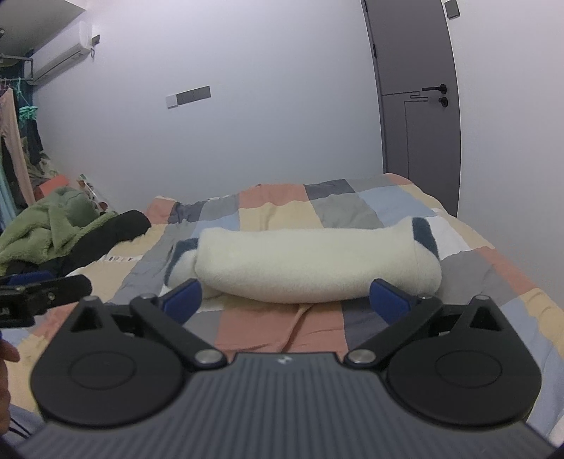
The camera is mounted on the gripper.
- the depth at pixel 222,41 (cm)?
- approximately 153.0cm
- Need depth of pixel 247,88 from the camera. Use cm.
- approximately 167.5cm
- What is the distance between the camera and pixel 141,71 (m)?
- approximately 1.541m
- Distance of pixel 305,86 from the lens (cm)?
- approximately 169.0cm
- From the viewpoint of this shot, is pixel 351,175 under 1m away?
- nope
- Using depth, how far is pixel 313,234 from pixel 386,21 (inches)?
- approximately 63.0in
